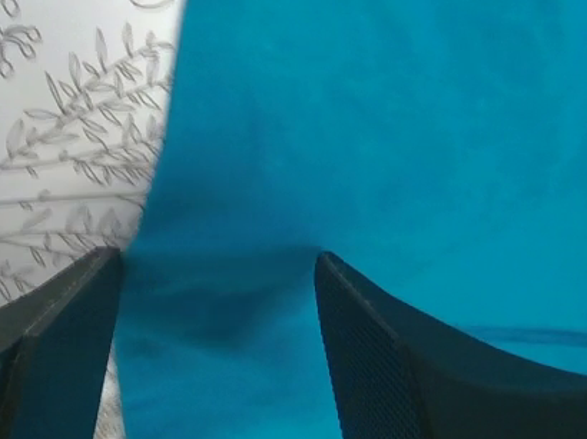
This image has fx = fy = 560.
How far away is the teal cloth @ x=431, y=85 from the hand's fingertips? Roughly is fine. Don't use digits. eight centimetres
